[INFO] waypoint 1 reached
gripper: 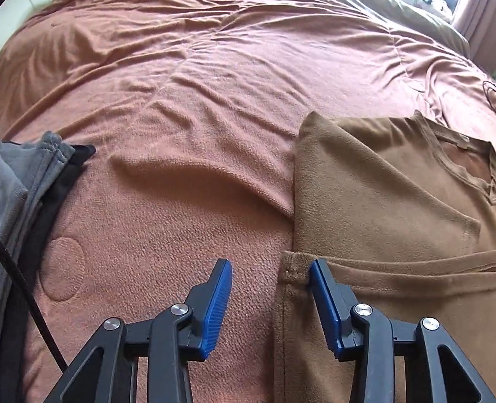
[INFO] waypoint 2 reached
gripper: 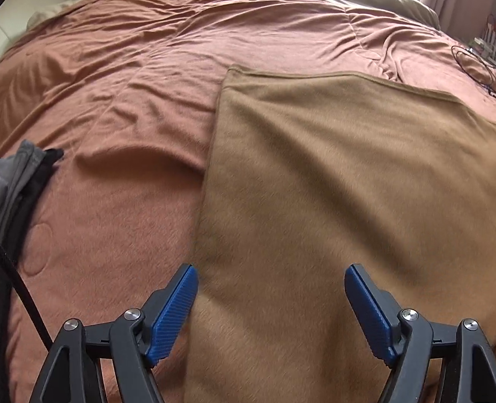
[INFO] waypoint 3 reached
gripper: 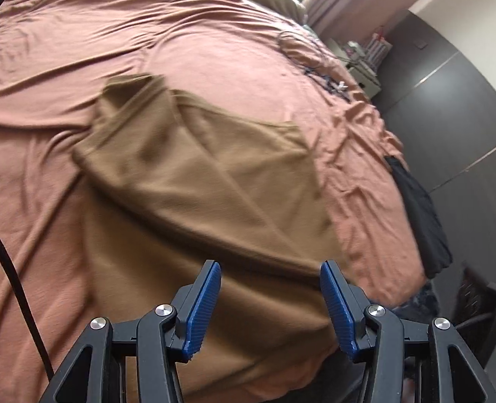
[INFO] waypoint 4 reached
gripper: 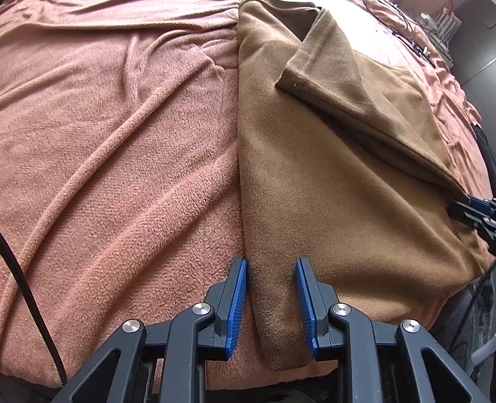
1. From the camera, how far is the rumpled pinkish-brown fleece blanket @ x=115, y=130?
0.135 m
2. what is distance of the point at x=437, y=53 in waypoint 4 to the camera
0.497 m
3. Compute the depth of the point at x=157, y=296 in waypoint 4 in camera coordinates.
0.110 m
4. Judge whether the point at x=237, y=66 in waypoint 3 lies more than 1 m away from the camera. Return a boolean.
False
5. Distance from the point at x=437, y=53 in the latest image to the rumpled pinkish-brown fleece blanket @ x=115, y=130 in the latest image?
0.962 m
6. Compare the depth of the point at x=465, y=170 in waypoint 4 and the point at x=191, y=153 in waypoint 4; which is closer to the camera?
The point at x=191, y=153 in waypoint 4
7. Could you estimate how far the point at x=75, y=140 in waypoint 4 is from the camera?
0.122 m
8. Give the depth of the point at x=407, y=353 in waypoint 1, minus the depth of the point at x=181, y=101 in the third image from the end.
-0.179 m
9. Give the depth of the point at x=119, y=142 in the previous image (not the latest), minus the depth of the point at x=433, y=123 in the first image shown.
-0.047 m
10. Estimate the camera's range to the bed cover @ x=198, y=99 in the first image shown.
0.231 m
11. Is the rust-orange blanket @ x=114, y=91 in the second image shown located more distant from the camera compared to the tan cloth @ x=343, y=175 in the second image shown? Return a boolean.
True
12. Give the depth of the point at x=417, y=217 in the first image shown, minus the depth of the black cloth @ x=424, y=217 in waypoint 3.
-0.372 m
